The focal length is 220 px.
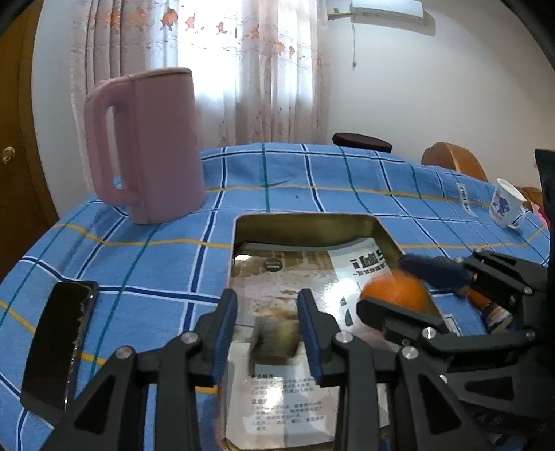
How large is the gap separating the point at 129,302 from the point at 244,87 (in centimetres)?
135.9

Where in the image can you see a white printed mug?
(504, 203)

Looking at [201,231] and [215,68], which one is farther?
[215,68]

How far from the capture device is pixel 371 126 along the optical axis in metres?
2.194

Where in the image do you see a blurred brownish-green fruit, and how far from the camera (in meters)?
(275, 338), 0.130 meters

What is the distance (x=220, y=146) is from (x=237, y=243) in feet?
3.540

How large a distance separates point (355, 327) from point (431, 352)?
9.8 cm

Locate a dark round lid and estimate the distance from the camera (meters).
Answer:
(362, 141), 1.891 meters

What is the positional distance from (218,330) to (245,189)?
0.311m

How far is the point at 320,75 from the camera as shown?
191.1 cm

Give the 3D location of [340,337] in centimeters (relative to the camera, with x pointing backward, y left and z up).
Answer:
(-7.5, -2.4, -4.2)

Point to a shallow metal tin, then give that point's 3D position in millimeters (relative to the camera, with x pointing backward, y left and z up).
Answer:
(383, 230), at (-208, -107, -3)

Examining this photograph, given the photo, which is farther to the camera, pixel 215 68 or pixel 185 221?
pixel 215 68

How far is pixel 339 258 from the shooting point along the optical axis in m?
0.231

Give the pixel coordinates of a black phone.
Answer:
[59, 344]

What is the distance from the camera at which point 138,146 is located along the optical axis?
22.9cm

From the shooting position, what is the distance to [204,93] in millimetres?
976

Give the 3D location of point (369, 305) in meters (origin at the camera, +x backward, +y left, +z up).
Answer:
(-0.110, -0.051, -0.043)

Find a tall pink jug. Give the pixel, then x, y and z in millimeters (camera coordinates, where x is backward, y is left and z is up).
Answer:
(145, 143), at (-232, 163, 106)

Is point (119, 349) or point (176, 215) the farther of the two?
point (176, 215)

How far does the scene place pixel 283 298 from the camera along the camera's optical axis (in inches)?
7.35

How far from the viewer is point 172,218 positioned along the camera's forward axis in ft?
0.955

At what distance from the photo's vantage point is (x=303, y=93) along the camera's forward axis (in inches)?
71.37
